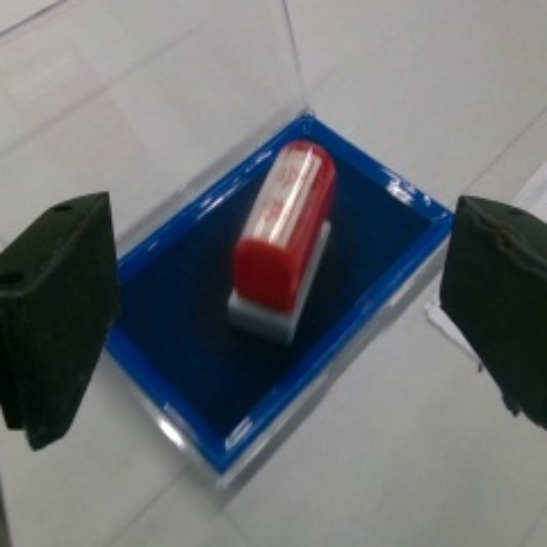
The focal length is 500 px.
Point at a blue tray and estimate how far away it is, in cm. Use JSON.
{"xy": [222, 379], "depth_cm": 16.8}
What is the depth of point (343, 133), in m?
0.238
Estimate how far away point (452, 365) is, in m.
0.184
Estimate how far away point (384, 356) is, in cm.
18.6
